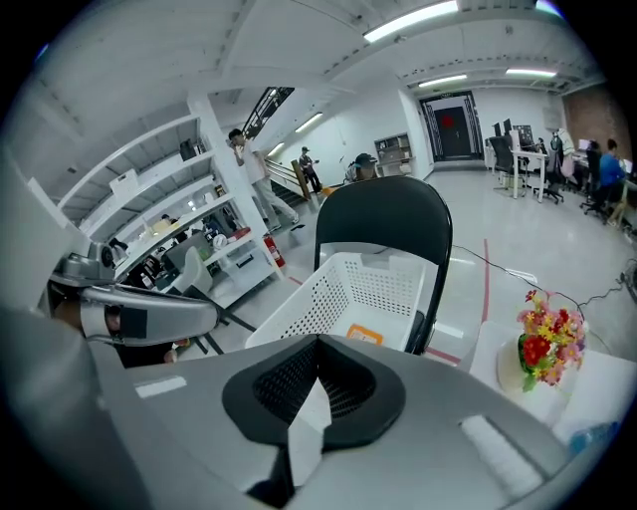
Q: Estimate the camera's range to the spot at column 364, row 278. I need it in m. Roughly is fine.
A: Roughly 0.43 m
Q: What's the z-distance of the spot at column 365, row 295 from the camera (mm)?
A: Roughly 464 mm
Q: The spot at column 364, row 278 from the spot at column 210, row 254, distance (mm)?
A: Roughly 1347 mm
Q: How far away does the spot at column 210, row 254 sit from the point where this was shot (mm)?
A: Roughly 1183 mm
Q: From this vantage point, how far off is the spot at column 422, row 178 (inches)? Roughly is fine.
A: Roughly 121 in
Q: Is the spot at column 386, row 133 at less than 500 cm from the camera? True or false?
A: True
